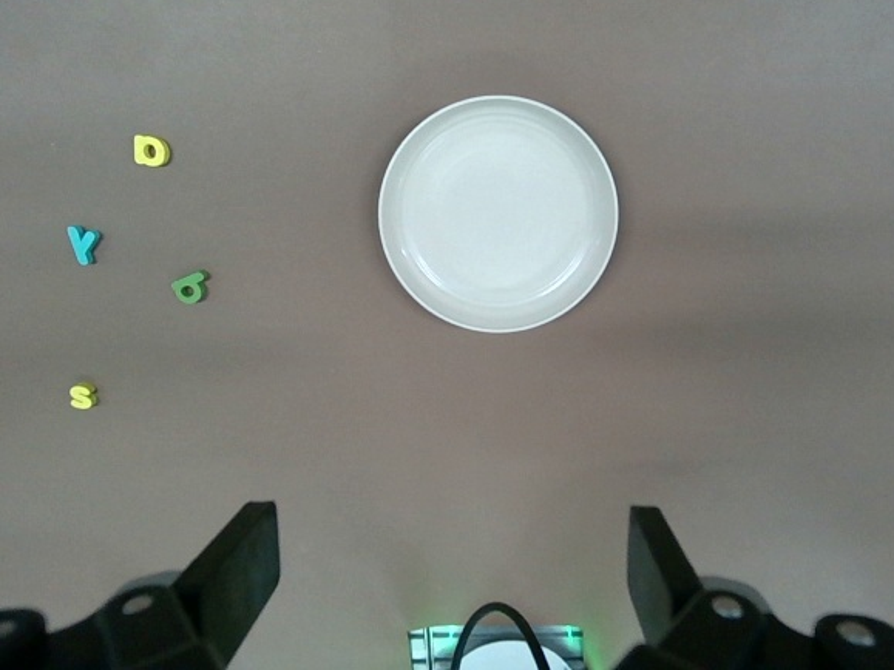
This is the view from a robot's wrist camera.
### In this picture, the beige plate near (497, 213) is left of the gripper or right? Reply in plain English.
Relative to the gripper, the beige plate near (497, 213) is on the right.

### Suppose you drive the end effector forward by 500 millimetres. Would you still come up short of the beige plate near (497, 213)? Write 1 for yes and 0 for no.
0

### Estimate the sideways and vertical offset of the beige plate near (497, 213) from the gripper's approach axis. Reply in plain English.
To center the beige plate near (497, 213) on the tool axis, the gripper moves 14 millimetres to the right and 94 millimetres up.

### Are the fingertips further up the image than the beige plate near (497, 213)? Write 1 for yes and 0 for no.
0.

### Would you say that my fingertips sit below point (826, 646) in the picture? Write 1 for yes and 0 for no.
0.

